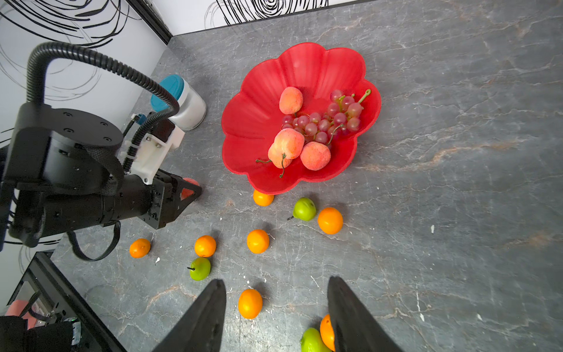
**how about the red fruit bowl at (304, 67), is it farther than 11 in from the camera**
Yes.

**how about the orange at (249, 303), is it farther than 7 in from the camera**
Yes.

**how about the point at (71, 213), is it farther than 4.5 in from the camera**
Yes.

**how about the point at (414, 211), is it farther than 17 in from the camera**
No.

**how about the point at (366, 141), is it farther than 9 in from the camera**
Yes.

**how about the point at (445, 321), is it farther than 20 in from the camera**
No.

